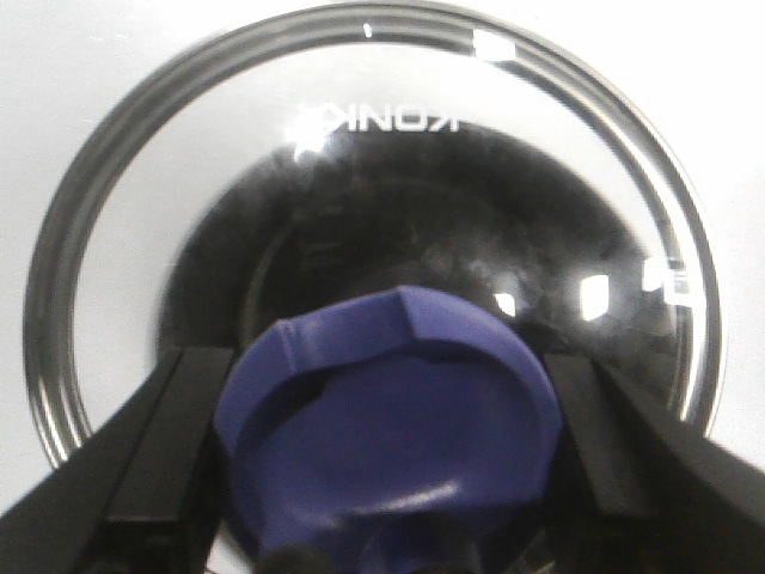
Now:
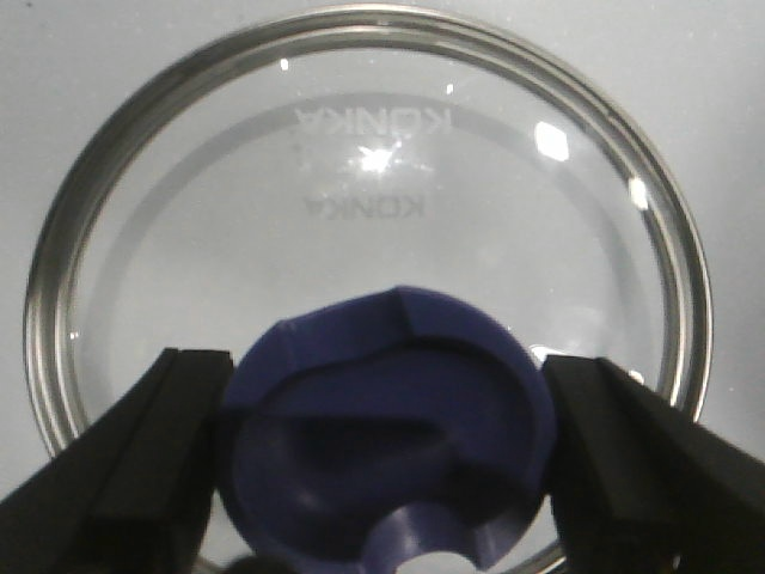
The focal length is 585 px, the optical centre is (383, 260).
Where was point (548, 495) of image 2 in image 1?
on the gripper
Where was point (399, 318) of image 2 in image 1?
moved
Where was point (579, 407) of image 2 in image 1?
on the gripper
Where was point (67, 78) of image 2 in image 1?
out of view
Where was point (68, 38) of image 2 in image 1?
out of view
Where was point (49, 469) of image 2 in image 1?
on the gripper
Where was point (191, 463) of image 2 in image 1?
on the gripper
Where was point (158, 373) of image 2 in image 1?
on the gripper
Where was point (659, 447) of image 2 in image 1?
on the gripper
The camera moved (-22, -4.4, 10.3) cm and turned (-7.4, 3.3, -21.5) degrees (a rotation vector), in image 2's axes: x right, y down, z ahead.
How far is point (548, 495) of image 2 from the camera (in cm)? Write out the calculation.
Same point in image 1: it moves with the camera, so can't triangulate
Depth ≈ 9.6 cm
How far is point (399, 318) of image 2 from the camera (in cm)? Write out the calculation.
Same point in image 1: it moved, so can't triangulate
Depth ≈ 8.5 cm
